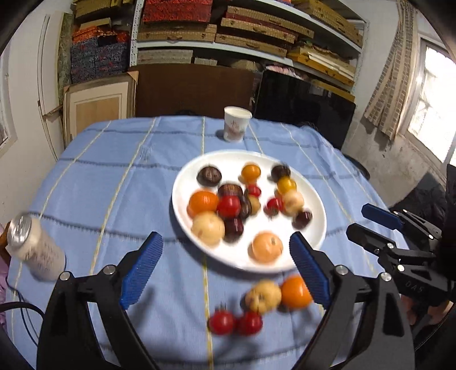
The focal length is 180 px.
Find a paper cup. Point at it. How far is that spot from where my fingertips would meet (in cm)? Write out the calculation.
Where the fingertips would meet: at (224, 233), depth: about 13.1 cm
Paper cup: at (238, 117), depth: about 40.9 cm
Forward = object depth - fingertip depth = 40.9 - 13.1 = 27.8 cm
Right of the fingertips: about 3.3 cm
Down from the fingertips: about -20.8 cm
Total distance = sqrt(forward^2 + right^2 + down^2) = sqrt(27.8^2 + 3.3^2 + (-20.8)^2) = 34.9 cm
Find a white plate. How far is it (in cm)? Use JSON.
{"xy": [230, 162], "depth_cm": 35.5}
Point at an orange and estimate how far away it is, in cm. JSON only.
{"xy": [296, 297], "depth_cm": 16.1}
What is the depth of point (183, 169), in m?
0.292
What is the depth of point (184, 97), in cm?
108.7
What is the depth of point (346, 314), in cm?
4.1
